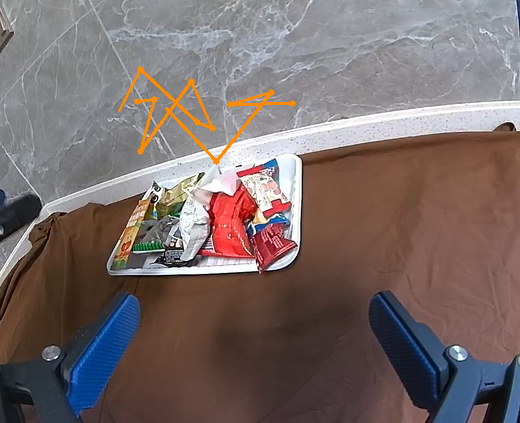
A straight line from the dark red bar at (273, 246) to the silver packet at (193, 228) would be 8.9 centimeters long.
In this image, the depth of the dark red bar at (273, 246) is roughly 27.4 centimeters.
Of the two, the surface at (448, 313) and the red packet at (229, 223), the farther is the red packet at (229, 223).
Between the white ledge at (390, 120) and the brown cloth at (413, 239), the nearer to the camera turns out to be the brown cloth.
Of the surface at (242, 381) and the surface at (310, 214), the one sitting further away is the surface at (310, 214).
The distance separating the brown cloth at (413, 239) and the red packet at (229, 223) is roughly 20.1 centimeters.
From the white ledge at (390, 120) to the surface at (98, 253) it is 51.6 centimeters.
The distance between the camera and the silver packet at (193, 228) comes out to 29.7 centimeters.
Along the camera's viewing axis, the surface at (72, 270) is 42.2 centimeters out.
